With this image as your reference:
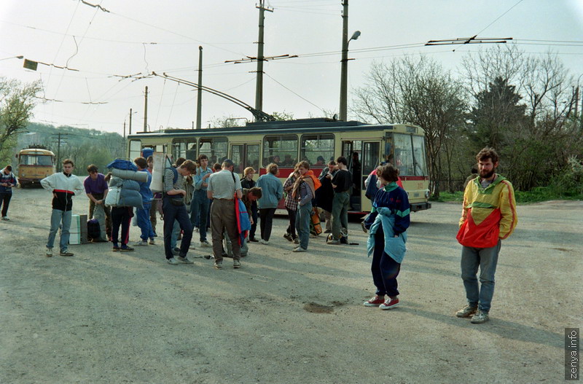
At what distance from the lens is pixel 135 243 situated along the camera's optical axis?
11.3 metres

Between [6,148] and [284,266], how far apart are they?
5506 cm

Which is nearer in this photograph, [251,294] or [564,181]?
[251,294]

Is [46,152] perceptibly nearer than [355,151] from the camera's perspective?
No

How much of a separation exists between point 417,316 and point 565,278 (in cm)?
346

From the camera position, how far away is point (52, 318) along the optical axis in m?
5.62

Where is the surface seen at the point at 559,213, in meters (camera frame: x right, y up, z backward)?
(10.11, -0.82, -20.56)

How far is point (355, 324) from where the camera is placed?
5.60 meters

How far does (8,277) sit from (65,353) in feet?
12.6

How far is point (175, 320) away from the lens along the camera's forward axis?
5.62 meters

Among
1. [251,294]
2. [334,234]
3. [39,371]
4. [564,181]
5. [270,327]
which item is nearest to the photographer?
[39,371]

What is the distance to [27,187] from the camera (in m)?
38.6

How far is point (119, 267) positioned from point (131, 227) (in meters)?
6.19

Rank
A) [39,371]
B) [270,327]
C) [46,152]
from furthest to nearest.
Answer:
[46,152]
[270,327]
[39,371]

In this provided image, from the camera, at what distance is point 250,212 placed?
12.2 meters

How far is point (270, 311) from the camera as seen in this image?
20.0 feet

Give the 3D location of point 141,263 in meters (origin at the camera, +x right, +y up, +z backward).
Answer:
(-2.50, -1.19, -9.07)

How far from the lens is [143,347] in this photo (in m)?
4.77

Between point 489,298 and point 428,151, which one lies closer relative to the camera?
point 489,298

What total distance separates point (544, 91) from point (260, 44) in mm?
25408

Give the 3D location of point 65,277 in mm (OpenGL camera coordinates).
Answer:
(-3242, -1222, -7809)

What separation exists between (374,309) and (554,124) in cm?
2839

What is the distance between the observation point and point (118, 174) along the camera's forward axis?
33.6 ft
